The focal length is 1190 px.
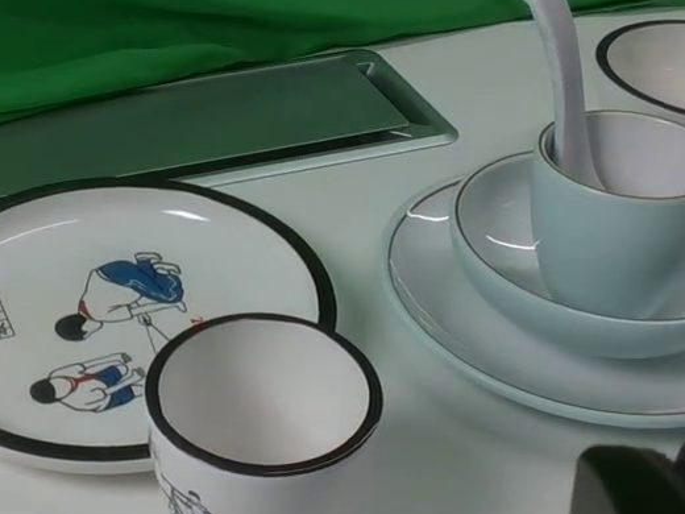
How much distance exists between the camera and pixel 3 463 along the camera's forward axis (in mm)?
452

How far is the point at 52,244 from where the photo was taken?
55.2 cm

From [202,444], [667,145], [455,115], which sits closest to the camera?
[202,444]

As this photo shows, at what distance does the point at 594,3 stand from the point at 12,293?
47.5cm

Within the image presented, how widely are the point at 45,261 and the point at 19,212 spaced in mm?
28

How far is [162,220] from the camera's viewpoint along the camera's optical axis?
0.568 metres

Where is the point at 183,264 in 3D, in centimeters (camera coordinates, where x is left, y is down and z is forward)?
(7.4, 0.3, 55.1)

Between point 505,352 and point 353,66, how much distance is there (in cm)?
27.9

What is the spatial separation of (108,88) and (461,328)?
27.1 cm

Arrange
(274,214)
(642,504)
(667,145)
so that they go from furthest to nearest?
(274,214) > (667,145) > (642,504)

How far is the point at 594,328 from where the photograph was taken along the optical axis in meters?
0.477

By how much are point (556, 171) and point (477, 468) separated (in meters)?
0.121

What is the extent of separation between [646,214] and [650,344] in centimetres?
5.2

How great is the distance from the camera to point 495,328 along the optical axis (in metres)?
0.521

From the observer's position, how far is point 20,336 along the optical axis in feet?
1.646

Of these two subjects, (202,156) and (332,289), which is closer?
(332,289)

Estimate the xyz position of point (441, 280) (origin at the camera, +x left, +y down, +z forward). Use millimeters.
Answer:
(-44, 10, 547)

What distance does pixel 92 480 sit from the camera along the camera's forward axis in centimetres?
44.9

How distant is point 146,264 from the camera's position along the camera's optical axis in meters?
0.549

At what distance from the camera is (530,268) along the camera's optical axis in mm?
537

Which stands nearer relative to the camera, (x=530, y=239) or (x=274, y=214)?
(x=530, y=239)

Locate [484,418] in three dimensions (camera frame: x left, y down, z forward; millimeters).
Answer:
(-57, 65, 495)

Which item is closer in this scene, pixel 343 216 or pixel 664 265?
pixel 664 265
